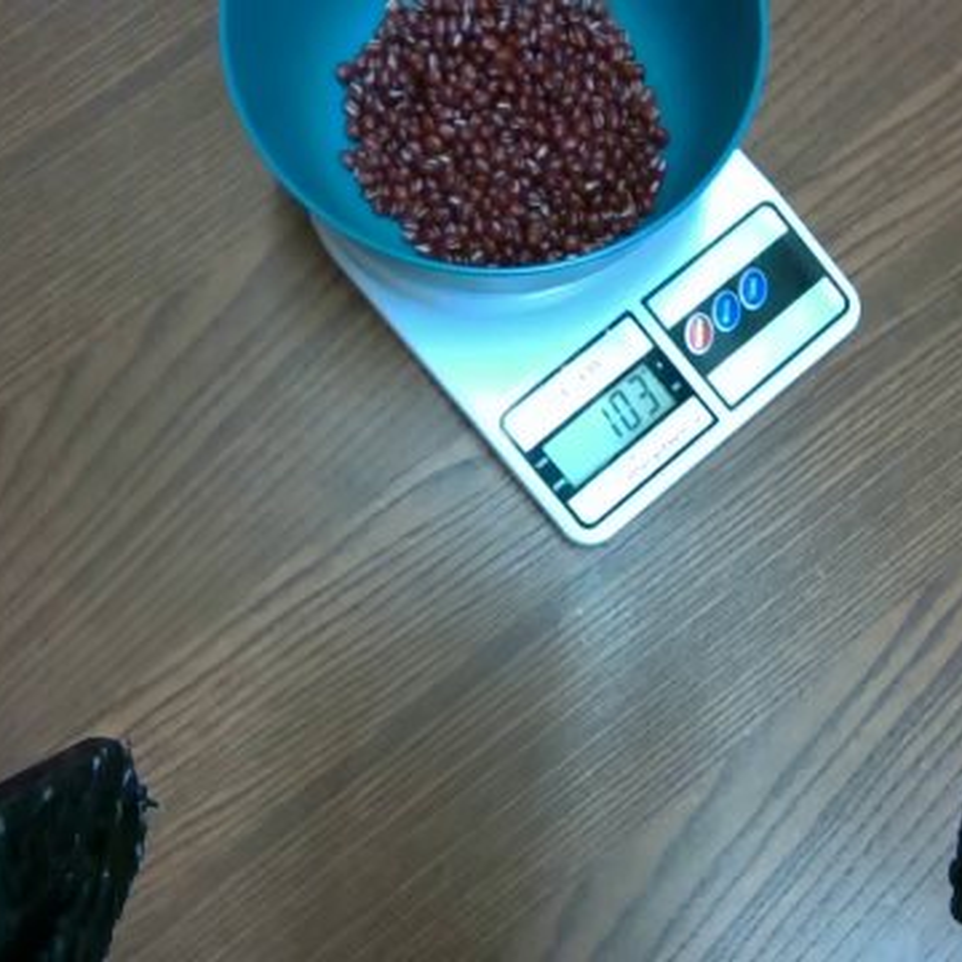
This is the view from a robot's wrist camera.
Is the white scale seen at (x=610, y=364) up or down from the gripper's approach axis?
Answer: down
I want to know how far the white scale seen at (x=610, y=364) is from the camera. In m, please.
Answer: approximately 0.336 m
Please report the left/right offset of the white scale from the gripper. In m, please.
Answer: right by 0.017 m
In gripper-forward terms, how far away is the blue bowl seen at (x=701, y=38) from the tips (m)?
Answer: approximately 0.274 m
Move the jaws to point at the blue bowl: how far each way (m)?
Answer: right by 0.048 m and up by 0.079 m
